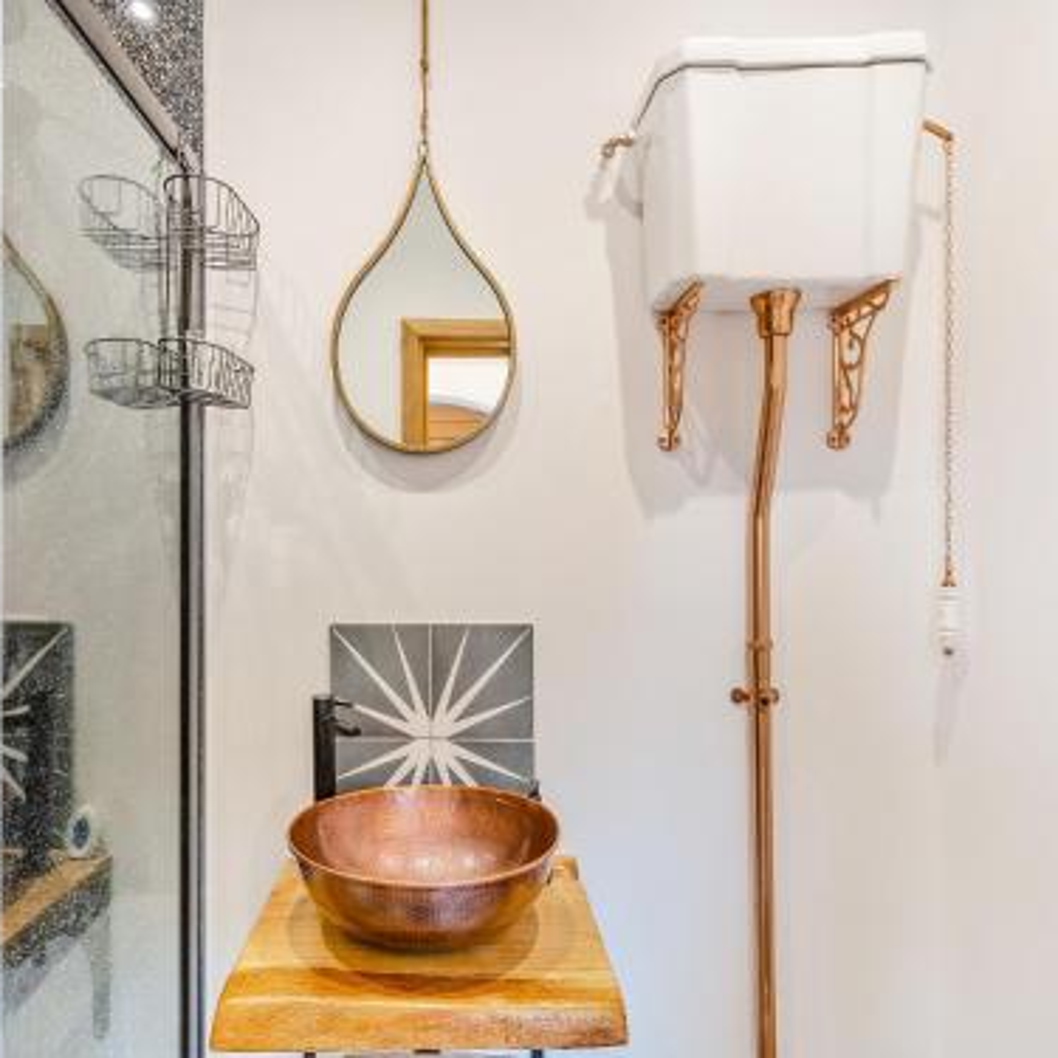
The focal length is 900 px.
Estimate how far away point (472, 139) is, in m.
1.402
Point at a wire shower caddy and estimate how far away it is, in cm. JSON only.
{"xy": [184, 275], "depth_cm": 134.7}
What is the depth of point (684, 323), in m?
1.353
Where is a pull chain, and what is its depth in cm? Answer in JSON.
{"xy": [952, 410], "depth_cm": 138.9}
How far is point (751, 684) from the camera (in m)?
1.393
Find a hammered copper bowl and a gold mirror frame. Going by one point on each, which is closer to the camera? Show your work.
Hammered copper bowl: pixel (424, 861), depth ≈ 118.7 cm
Gold mirror frame: pixel (371, 266), depth ≈ 138.4 cm
Depths: 118.7 < 138.4
Closer to the camera: hammered copper bowl
